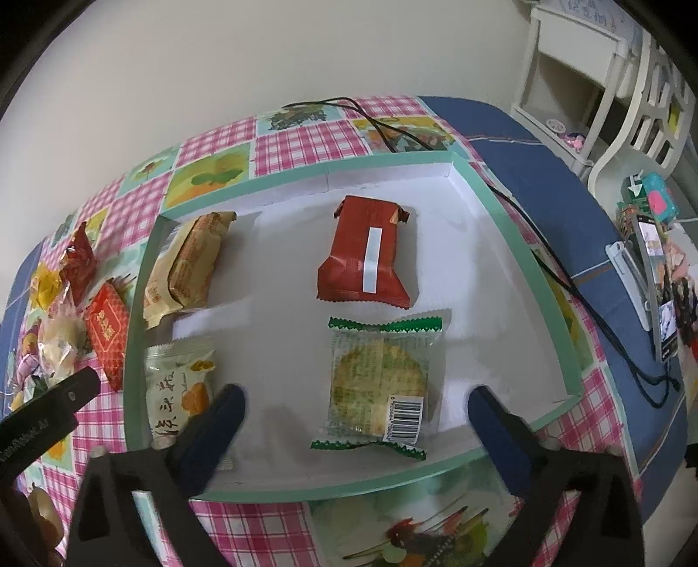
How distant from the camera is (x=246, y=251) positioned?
20.2 centimetres

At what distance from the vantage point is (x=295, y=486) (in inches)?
4.88

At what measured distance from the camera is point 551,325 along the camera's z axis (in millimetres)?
147

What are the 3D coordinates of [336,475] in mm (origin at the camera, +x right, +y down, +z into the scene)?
(-10, 96, 132)

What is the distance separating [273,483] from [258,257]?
162 millimetres

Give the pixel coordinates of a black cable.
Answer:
(567, 271)

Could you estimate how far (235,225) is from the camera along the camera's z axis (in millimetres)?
216

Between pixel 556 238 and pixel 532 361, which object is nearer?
pixel 532 361

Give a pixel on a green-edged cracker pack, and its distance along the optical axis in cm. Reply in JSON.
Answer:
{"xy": [379, 380], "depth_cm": 13.6}

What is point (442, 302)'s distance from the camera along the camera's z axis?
177mm

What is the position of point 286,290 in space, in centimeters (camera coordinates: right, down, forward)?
(-4.7, -1.2, 18.6)

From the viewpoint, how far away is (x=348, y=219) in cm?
17.9

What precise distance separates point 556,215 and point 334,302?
261 mm

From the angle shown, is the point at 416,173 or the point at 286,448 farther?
the point at 416,173

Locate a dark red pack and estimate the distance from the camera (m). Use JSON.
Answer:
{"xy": [366, 257], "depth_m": 0.162}

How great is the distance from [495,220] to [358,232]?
11.5cm

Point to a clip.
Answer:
(630, 285)

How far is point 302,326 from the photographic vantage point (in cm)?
17.3

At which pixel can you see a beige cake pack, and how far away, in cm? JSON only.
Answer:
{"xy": [187, 266], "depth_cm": 15.7}

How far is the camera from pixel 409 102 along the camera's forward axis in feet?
1.064

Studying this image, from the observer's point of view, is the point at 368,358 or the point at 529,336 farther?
the point at 529,336

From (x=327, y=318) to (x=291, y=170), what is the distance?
0.134 meters
